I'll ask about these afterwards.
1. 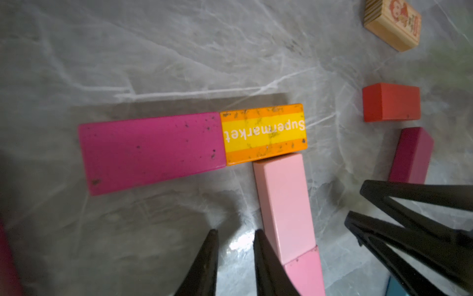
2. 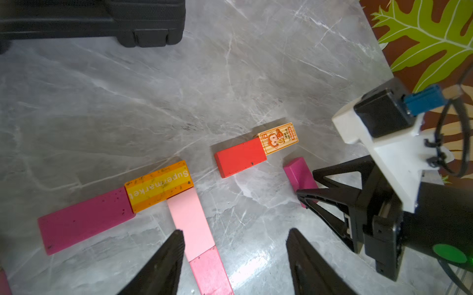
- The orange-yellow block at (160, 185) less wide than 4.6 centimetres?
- yes
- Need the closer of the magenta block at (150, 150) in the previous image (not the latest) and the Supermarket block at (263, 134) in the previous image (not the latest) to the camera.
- the magenta block
